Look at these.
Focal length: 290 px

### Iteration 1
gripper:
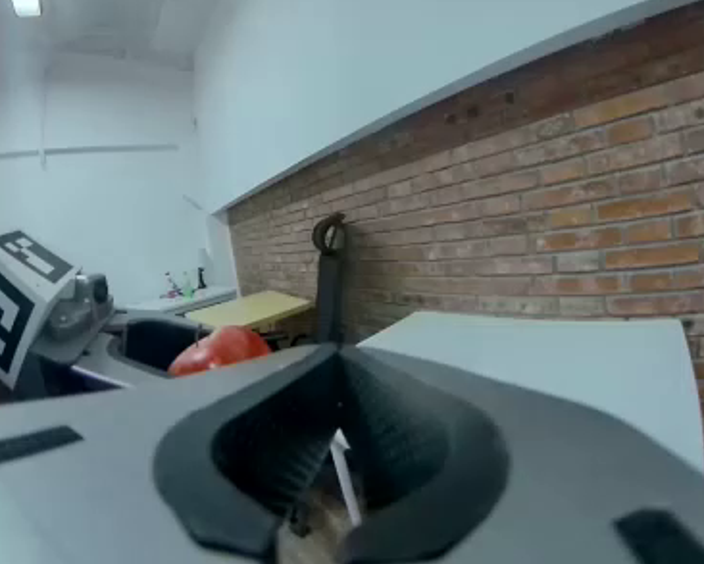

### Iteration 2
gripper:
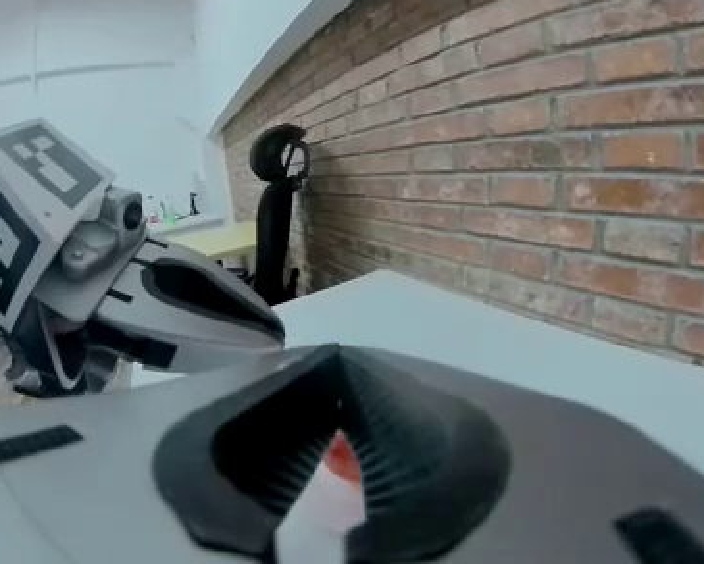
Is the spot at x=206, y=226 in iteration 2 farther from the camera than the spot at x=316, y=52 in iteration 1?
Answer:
Yes.
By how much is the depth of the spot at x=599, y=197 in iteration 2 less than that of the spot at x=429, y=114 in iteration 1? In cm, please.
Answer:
48.3 centimeters.
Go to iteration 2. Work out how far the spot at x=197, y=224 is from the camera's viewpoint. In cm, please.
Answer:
181.2 centimeters.
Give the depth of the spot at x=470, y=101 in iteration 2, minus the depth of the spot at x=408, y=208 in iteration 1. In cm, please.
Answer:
-56.4 centimeters.
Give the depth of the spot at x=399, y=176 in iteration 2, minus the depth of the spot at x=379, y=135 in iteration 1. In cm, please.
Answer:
-34.8 centimeters.
